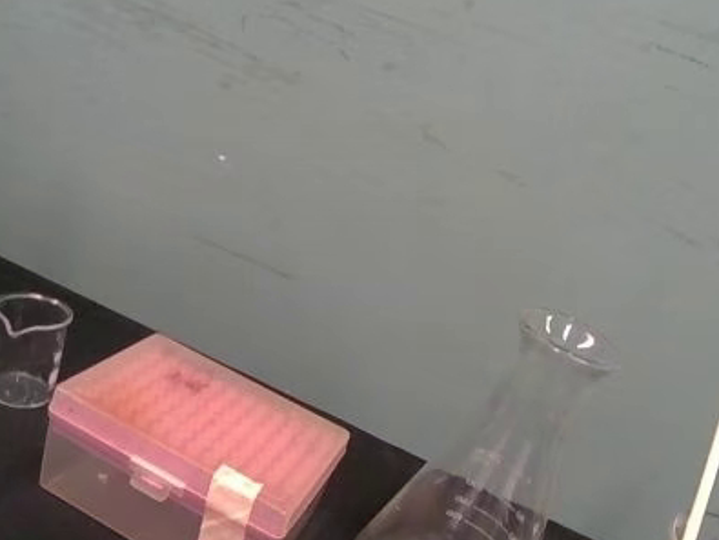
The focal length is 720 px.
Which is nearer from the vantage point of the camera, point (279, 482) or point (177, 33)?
point (279, 482)

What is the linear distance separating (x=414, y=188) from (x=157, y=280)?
0.975 ft

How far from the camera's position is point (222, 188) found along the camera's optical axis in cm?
71.9

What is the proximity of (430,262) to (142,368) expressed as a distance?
0.395m

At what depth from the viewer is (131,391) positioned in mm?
309

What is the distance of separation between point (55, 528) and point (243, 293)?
1.509ft

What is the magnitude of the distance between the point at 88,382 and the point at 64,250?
1.771ft

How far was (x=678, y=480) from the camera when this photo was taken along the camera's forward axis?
66.9 centimetres

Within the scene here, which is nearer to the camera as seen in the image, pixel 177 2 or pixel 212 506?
pixel 212 506

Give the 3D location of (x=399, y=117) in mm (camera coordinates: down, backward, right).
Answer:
(-135, -658, 34)

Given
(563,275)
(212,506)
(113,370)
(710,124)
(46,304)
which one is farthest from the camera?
(563,275)

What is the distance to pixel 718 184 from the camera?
0.606 meters

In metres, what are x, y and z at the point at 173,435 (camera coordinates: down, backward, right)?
(0.070, -0.293, -0.078)

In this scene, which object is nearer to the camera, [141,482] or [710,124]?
[141,482]

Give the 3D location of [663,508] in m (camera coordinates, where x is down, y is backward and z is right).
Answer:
(0.226, -0.678, 0.287)

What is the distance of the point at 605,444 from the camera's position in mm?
678

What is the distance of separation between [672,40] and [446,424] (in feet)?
1.269

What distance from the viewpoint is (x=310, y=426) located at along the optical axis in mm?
340

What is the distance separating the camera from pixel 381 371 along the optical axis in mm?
719

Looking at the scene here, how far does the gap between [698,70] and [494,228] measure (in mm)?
197

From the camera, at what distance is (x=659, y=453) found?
2.187ft

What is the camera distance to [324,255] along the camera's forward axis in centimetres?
70.7

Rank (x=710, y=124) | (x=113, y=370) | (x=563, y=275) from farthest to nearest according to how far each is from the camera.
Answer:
(x=563, y=275)
(x=710, y=124)
(x=113, y=370)
